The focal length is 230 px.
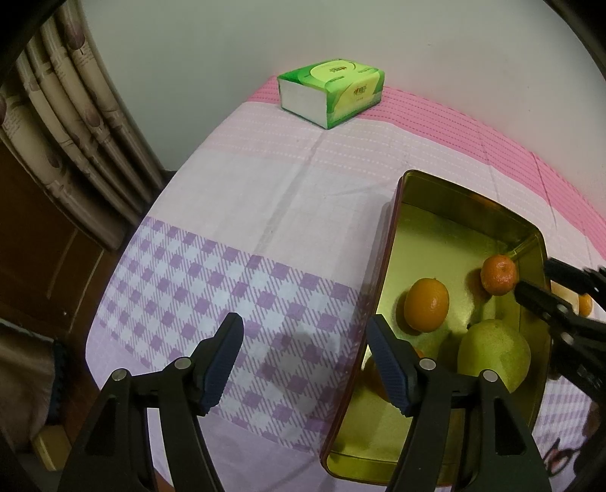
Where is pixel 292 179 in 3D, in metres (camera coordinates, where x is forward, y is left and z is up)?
(0.236, 0.013, 0.081)

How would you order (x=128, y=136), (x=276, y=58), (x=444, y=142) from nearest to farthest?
(x=444, y=142) → (x=276, y=58) → (x=128, y=136)

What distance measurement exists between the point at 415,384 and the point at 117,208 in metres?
1.054

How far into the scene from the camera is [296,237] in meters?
0.206

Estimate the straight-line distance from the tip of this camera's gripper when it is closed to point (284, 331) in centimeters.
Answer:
4.9

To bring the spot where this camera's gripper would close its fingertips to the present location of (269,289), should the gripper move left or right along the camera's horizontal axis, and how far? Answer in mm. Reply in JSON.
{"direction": "left", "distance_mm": 28}

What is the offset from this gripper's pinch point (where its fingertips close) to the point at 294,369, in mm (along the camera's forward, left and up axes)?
(29, 7, -50)

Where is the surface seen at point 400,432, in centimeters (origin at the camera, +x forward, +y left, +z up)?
(13.2, -7.5, -13.8)

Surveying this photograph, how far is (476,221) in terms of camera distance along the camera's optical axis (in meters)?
0.190

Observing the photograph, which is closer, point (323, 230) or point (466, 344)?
point (466, 344)

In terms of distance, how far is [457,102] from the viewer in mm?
291

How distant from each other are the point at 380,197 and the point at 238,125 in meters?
0.228

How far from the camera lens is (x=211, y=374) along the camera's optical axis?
72mm

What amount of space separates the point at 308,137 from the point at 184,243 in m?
0.194

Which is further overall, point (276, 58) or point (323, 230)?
point (276, 58)

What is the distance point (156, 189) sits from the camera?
0.888 metres

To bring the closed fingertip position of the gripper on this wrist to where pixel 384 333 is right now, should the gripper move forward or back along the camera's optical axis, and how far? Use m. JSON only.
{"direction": "back", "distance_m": 0.036}

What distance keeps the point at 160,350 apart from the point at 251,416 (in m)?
0.098

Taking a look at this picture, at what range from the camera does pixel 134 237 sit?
0.218 metres

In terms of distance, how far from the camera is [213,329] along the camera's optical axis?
0.577 ft

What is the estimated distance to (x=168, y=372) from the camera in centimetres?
6.5

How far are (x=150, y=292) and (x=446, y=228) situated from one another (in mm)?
303

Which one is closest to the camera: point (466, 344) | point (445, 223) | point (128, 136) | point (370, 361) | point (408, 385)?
point (408, 385)

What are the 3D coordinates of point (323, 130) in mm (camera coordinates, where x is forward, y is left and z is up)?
(274, -26, 167)

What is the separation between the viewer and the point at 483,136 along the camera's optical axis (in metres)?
0.277

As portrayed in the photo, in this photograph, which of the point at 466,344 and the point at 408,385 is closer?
the point at 408,385

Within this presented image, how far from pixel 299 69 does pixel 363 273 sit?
0.958 feet
